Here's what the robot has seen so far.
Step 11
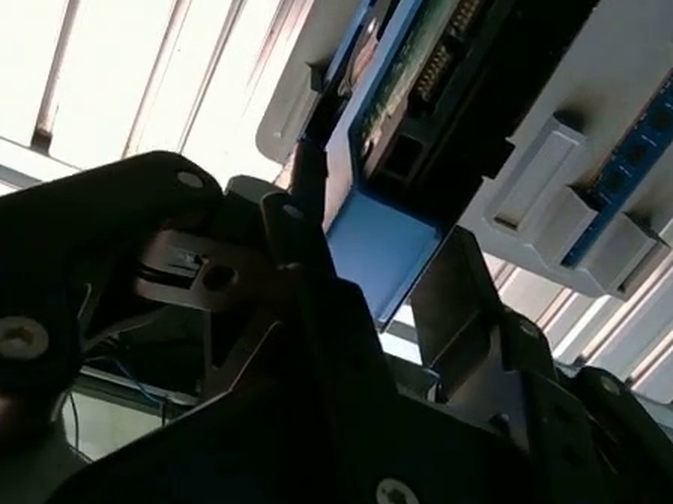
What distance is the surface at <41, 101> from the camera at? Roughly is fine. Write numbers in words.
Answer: ten inches
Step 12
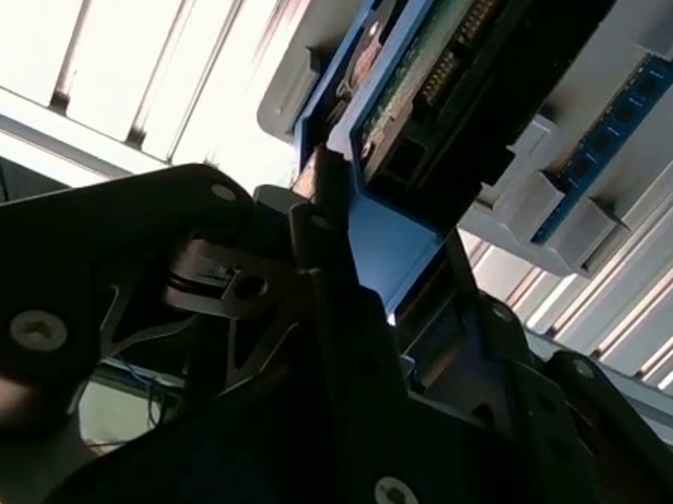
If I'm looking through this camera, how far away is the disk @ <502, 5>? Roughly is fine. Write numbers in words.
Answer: four inches
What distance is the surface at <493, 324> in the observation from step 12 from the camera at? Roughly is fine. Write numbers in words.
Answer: five inches
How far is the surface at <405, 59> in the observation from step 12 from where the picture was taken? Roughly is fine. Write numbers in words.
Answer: six inches
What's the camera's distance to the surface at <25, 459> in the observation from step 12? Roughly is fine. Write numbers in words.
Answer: three inches
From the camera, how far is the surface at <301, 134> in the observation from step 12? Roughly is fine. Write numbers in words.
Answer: nine inches
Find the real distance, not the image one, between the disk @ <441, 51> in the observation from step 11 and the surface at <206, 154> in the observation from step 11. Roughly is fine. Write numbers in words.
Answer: seven inches
